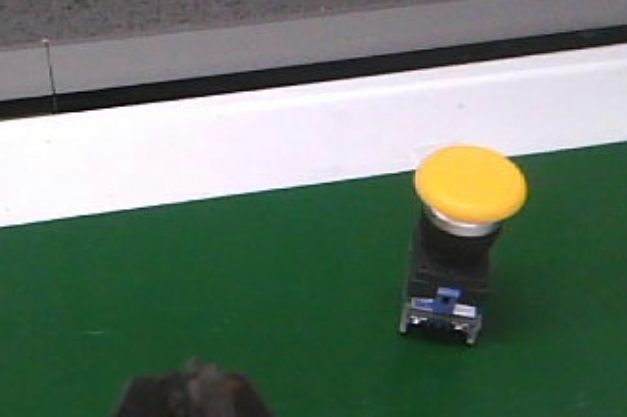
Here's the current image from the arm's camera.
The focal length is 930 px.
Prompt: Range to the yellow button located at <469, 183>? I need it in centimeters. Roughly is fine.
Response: 33

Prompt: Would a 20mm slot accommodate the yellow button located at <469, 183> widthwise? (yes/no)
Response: no

